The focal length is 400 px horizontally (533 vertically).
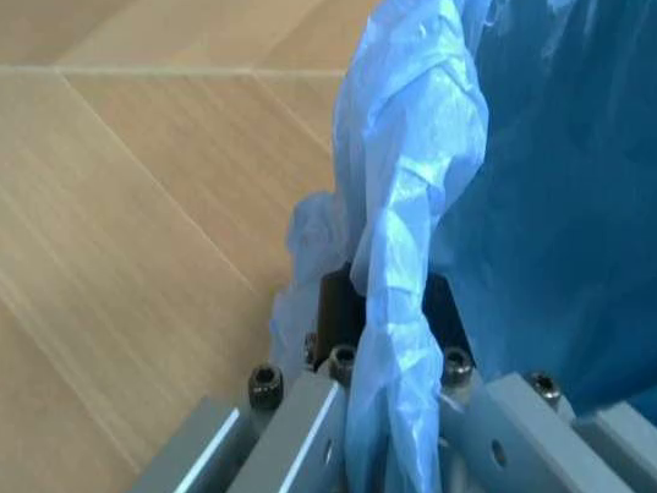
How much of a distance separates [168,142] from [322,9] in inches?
9.55

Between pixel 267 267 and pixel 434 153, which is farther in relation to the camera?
pixel 267 267

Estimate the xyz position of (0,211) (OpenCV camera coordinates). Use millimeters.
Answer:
(-308, -25, 379)

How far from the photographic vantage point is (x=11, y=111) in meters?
0.42

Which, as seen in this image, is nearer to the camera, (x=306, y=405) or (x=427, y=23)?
(x=306, y=405)

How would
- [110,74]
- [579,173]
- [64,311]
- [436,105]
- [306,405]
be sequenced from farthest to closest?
[110,74], [64,311], [579,173], [436,105], [306,405]

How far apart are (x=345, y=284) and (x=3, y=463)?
333mm

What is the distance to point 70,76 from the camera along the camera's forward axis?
1.464 ft

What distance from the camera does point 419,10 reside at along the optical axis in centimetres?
11.2

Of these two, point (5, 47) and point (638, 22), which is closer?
point (638, 22)

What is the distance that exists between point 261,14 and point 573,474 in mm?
528

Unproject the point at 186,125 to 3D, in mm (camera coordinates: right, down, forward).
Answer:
(-153, -98, 435)

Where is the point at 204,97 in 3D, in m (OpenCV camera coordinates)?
(-0.139, -0.126, 0.452)

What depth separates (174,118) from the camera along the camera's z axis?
438 millimetres

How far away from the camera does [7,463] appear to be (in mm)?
306

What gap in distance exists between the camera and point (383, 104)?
10.7cm

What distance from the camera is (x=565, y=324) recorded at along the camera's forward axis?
9.01 inches

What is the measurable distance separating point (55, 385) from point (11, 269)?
0.10m

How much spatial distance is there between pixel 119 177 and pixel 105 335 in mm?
126

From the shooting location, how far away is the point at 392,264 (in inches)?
3.54

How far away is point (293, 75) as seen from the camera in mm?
477

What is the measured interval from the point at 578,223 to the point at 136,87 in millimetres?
443

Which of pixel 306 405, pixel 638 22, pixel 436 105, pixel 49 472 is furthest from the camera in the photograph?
pixel 49 472
